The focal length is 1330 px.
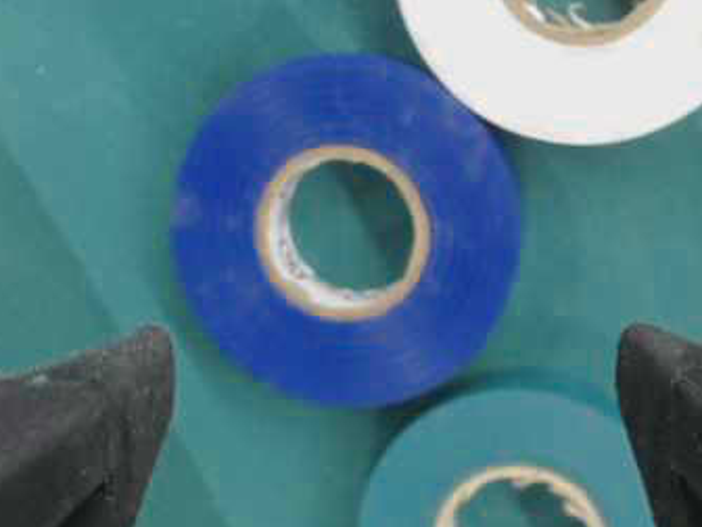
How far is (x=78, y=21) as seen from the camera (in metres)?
0.30

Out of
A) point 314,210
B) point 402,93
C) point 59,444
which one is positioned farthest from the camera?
point 314,210

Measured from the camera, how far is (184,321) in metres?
0.31

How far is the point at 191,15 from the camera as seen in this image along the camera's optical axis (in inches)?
11.67

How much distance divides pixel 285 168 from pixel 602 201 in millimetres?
69

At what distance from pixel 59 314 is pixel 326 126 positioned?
0.274 ft

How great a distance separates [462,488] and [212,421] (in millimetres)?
64

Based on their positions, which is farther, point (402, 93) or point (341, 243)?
point (341, 243)

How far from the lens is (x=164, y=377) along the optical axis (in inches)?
6.52

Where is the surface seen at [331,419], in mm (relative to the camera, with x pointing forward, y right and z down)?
(306, -5, 36)

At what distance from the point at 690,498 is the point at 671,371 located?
0.045ft

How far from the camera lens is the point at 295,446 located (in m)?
0.31

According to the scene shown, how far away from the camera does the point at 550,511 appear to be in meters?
0.30

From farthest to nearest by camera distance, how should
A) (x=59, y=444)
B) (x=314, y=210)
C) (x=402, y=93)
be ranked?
(x=314, y=210) → (x=402, y=93) → (x=59, y=444)

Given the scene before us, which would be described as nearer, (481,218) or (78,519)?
(78,519)

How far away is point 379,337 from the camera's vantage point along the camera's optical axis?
282 millimetres

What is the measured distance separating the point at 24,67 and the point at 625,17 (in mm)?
135

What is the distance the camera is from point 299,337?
28.6cm

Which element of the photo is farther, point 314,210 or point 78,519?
point 314,210

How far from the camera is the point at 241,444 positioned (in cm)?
31.1

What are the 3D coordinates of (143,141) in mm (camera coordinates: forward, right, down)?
(303, -47, -28)

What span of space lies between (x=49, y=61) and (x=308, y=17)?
6.1 cm

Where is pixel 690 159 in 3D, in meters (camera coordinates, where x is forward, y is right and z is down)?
(0.283, 0.072, -0.022)
